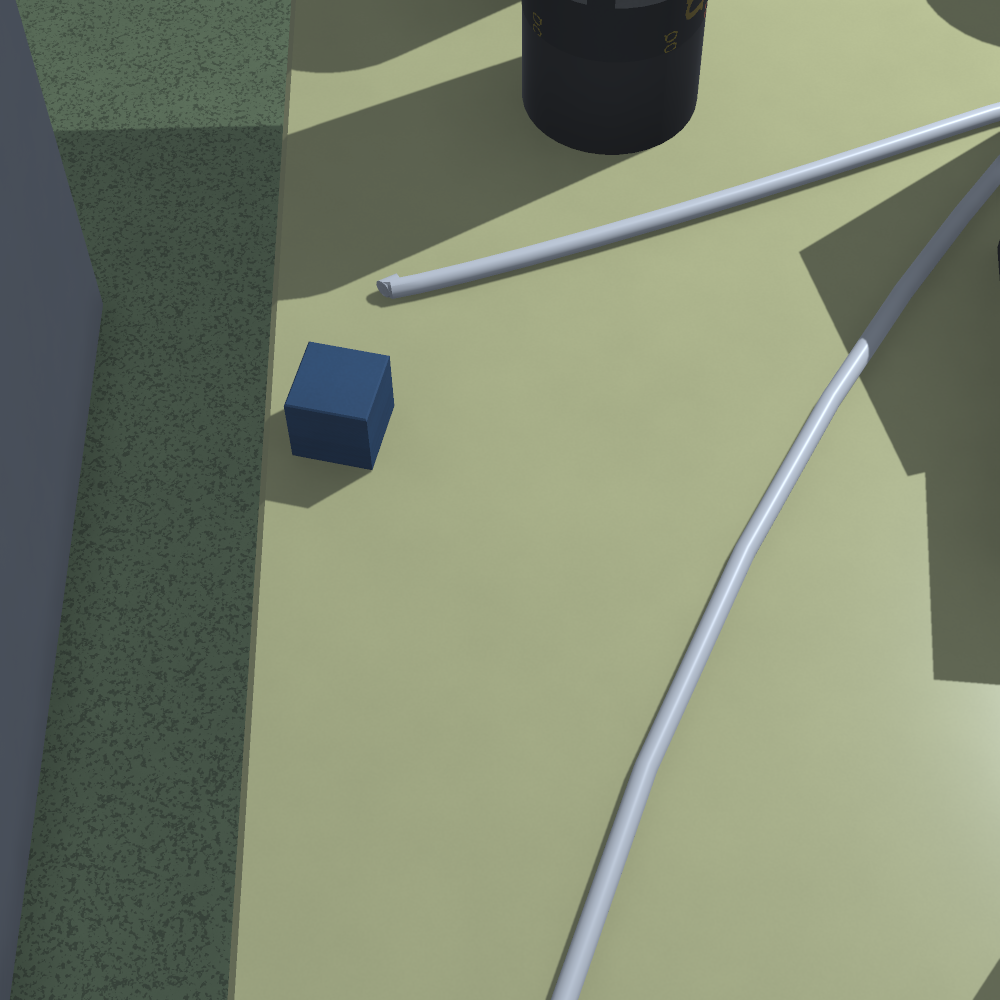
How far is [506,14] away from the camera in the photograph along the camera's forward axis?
0.644 meters

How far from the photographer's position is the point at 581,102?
587mm

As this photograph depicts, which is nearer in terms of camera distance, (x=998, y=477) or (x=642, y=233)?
(x=998, y=477)

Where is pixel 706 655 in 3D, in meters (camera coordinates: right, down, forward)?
(0.056, 0.042, 0.487)

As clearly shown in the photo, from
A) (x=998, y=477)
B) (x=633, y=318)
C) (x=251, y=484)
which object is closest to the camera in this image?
(x=998, y=477)

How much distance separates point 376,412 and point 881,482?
0.484 ft

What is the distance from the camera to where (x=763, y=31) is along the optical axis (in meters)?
0.637

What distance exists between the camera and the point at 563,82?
1.916 feet

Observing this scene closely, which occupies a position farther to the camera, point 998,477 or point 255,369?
point 255,369

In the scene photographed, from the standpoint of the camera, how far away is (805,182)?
0.591 meters

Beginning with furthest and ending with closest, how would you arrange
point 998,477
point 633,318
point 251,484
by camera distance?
point 251,484 → point 633,318 → point 998,477

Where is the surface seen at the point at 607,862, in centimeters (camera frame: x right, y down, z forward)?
(2.7, 9.0, 45.2)

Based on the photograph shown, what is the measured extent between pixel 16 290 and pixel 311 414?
81.8 cm

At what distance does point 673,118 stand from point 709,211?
39mm

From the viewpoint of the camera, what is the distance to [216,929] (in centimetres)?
123.3

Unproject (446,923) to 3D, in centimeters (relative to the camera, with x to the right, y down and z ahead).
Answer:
(-1.3, 10.5, 45.0)

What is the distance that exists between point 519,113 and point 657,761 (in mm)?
249

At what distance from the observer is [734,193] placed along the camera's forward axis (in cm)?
58.4

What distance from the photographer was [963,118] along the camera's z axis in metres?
0.603

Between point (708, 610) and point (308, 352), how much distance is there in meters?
0.137

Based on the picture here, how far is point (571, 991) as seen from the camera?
1.423 feet

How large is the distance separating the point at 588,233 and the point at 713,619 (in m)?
0.146

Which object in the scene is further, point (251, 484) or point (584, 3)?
point (251, 484)
